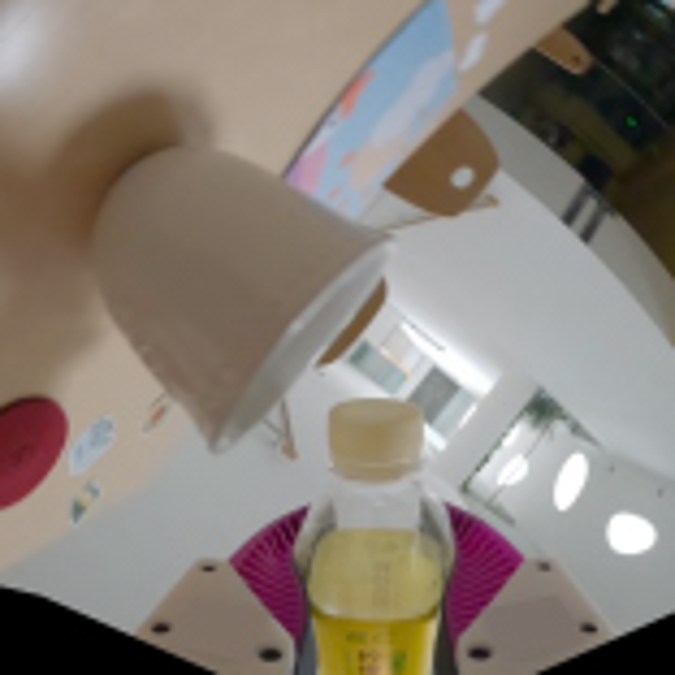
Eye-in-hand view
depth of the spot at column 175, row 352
9.8cm.
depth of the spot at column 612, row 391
399.1cm.
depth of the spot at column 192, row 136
13.8cm.
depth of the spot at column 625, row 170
508.4cm.
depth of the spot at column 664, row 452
370.4cm.
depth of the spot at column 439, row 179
93.1cm.
